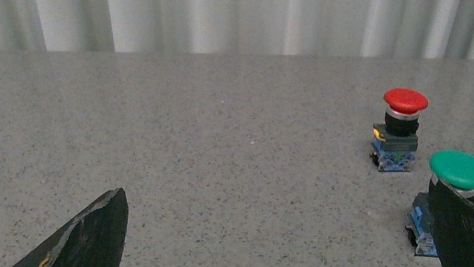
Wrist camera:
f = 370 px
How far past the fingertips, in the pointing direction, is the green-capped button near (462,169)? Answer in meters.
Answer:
Roughly 0.118 meters
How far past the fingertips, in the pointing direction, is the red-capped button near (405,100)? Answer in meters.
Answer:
Roughly 0.216 meters
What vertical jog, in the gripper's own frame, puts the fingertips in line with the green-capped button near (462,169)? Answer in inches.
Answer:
Down 3.4 inches
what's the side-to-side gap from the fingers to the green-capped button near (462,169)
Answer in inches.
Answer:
Right 5.6 inches
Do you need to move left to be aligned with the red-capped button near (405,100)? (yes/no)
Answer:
No
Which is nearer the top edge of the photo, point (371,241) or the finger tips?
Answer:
The finger tips
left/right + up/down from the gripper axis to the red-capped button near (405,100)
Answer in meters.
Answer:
Right 0.142 meters, then down 0.084 meters
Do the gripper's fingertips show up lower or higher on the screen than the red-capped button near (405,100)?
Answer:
Lower
